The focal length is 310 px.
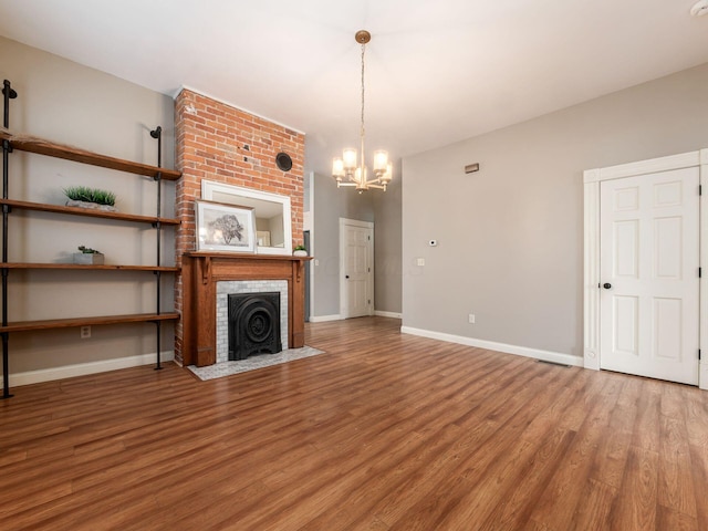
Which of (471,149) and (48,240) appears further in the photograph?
(471,149)

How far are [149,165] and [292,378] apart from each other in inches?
104

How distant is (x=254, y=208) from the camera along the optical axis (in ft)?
12.6

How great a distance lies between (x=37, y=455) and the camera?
1.74m

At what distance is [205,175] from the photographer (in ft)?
11.4

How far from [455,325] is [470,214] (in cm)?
163

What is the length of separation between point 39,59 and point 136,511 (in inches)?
151

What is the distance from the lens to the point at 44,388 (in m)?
2.68

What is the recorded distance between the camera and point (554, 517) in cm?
134

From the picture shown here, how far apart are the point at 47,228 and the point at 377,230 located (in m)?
5.53

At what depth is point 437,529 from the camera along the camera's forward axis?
1.27 meters

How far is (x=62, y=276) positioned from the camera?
115 inches

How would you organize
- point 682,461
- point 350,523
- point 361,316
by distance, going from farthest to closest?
point 361,316, point 682,461, point 350,523

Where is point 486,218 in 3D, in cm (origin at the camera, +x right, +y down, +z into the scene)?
(181, -65, 423)

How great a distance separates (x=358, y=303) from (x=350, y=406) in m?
4.52

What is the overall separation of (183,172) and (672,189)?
16.2 ft

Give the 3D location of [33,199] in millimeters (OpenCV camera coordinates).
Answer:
(-2917, -600, 2805)

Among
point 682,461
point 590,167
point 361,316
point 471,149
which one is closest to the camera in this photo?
point 682,461

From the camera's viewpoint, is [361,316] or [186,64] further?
[361,316]

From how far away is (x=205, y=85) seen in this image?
3.30 metres

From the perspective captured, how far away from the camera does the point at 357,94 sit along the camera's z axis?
3377 mm

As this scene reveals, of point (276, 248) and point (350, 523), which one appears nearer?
point (350, 523)

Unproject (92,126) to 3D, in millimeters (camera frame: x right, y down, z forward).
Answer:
(-2614, -1387, 3076)
